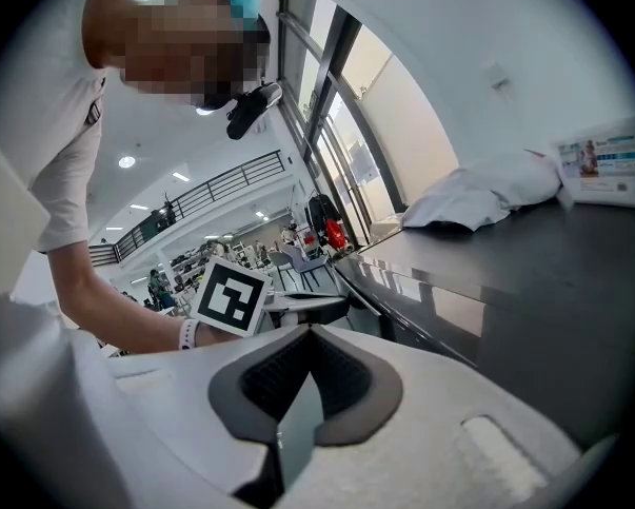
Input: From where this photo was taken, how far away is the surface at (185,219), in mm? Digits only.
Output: 3879
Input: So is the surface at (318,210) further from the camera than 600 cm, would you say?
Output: no
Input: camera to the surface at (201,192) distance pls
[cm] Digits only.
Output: 404.7
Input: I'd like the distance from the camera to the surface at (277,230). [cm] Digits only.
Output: 544.4
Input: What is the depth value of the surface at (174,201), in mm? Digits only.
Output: 3877
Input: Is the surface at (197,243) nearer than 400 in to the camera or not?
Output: yes
